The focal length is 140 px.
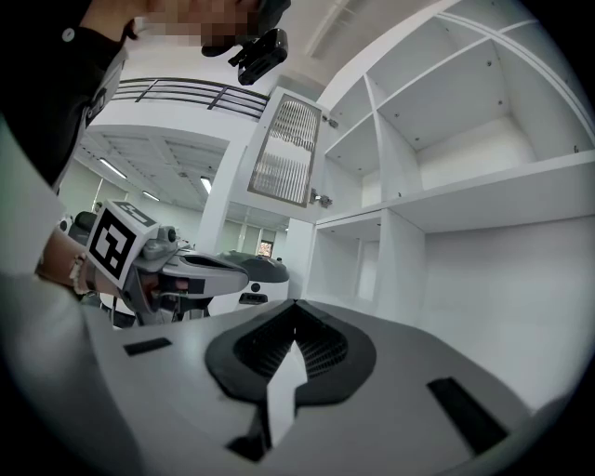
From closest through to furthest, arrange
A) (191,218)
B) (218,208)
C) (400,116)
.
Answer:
(400,116) < (218,208) < (191,218)

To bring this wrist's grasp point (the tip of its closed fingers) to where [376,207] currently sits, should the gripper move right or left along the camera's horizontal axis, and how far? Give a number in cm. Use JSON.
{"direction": "right", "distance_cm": 17.3}

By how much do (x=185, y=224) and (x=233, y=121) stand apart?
514.5cm

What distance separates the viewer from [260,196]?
17.24 inches

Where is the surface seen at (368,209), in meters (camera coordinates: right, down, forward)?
(0.158, -0.051, 0.294)

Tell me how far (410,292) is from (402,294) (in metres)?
0.048

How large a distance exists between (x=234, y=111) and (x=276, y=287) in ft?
8.524

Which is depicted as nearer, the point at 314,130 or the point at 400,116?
the point at 400,116

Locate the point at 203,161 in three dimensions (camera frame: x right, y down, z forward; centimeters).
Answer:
(-186.1, -139.0, 227.9)

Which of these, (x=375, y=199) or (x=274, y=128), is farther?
(x=375, y=199)

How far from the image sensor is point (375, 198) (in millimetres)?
560

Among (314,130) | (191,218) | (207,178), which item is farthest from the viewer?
(191,218)

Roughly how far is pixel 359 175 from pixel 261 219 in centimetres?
465.6

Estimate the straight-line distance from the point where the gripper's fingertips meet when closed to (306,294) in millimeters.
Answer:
384

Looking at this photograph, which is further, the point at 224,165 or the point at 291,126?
the point at 224,165

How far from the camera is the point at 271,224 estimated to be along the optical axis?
516.7 centimetres

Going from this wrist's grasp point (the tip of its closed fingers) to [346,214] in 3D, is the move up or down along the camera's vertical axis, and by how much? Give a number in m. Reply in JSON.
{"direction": "up", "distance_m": 0.100}

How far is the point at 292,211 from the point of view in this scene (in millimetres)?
474

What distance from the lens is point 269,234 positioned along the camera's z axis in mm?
5307

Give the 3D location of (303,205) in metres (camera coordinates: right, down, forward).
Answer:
(0.019, -0.093, 0.492)

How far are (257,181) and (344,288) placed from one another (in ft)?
1.692

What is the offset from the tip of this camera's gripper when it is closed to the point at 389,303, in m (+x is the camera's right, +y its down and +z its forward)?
(0.194, 0.094, 0.134)

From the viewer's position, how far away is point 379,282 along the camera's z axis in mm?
236

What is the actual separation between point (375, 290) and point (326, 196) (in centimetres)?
38.7

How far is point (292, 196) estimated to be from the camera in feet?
1.579

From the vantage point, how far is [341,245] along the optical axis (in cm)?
53.2

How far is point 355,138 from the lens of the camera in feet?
1.436
